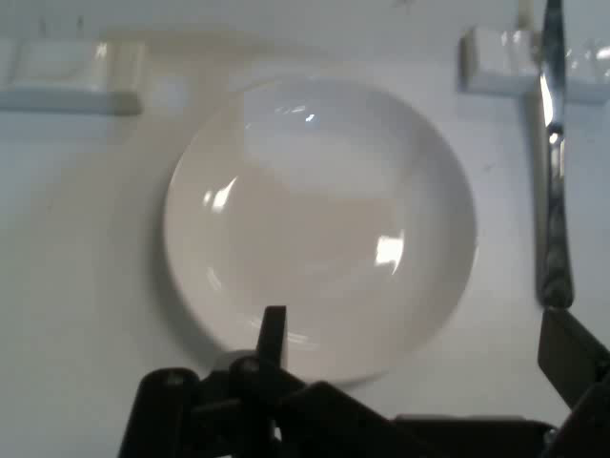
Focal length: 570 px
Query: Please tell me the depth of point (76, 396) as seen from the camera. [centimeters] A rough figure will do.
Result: The depth is 31 cm.
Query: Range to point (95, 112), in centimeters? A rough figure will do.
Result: It's about 36 cm away.
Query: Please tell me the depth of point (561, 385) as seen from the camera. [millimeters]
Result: 152 mm.
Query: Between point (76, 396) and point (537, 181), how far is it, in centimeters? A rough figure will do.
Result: 31 cm
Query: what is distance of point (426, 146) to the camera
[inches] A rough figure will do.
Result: I'd estimate 14 in.
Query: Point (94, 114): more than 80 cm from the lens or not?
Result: no
